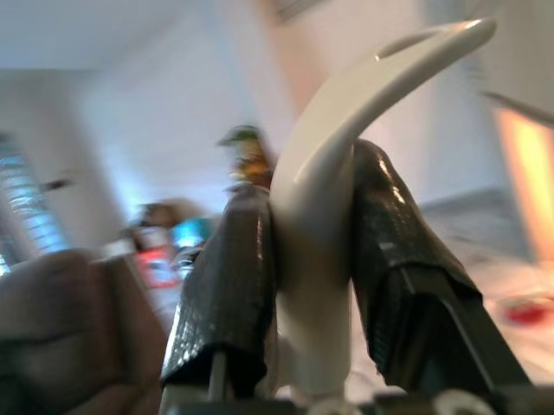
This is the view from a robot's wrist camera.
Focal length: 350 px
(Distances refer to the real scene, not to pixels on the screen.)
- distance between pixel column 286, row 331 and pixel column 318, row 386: 0.022 m
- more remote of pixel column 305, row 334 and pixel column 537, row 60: pixel column 537, row 60
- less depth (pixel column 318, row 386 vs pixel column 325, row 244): pixel column 325, row 244
